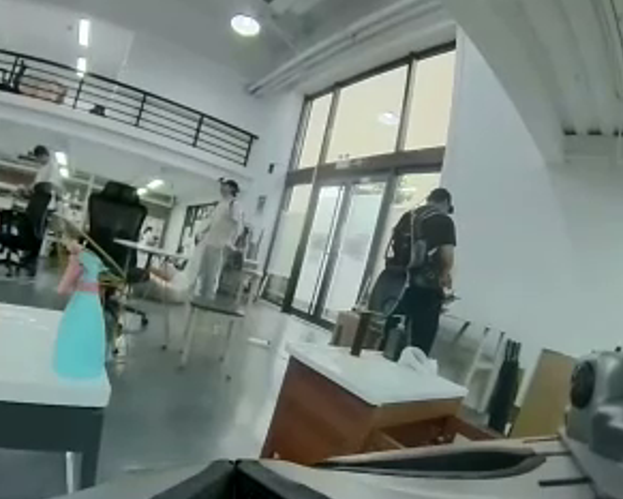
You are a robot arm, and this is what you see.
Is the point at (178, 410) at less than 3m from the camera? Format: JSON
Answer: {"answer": true}
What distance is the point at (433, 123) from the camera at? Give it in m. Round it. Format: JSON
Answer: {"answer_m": 4.4}
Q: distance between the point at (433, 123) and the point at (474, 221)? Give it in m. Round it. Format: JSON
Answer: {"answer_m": 1.7}
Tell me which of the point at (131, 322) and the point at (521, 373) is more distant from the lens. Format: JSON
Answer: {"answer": "point at (521, 373)"}
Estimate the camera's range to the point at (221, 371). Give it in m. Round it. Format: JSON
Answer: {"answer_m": 1.9}
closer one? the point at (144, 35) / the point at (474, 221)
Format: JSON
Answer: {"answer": "point at (474, 221)"}
